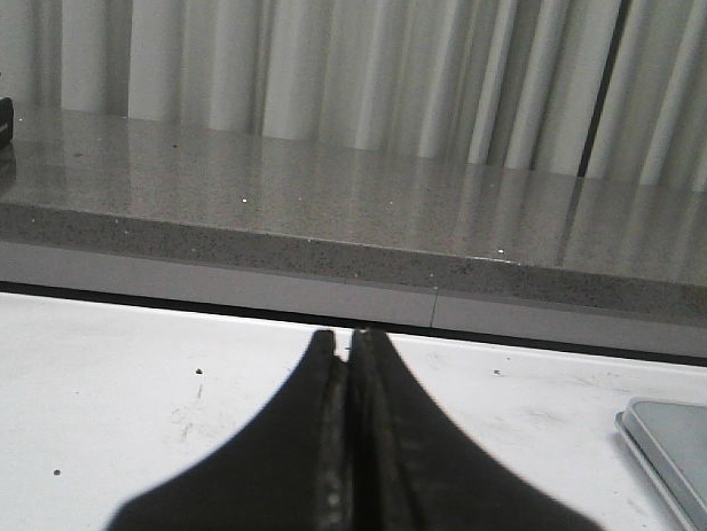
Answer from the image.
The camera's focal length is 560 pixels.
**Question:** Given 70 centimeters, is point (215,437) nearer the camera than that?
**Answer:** Yep

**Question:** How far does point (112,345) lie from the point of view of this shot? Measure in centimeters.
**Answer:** About 52 centimeters

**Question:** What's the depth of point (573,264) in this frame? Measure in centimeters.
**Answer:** About 60 centimeters

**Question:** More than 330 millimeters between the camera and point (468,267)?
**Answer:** Yep

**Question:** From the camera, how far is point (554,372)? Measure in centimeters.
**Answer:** About 57 centimeters

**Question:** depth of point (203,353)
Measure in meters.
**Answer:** About 0.52 meters

